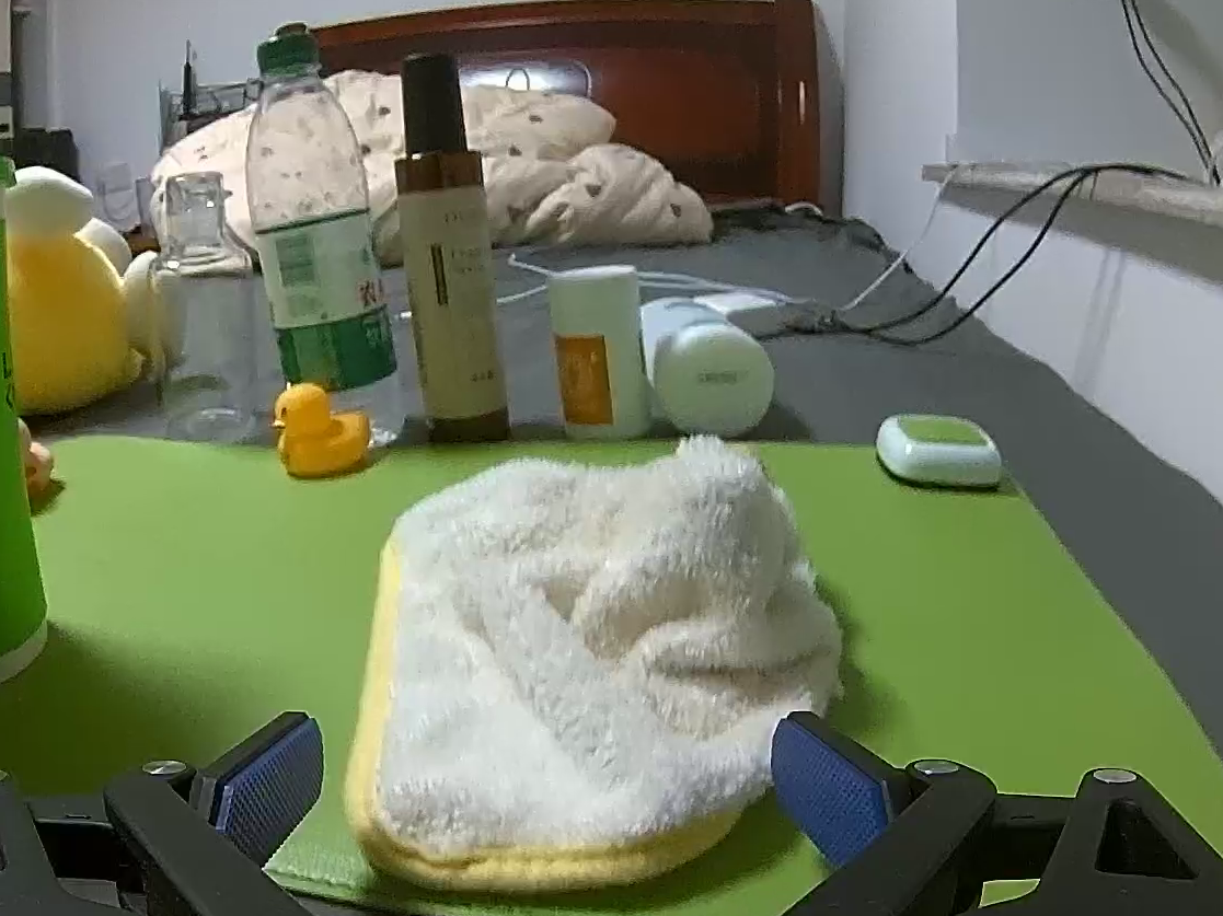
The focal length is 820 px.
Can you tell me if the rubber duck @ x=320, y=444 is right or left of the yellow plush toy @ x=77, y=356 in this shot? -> right
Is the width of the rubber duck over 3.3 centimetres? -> yes
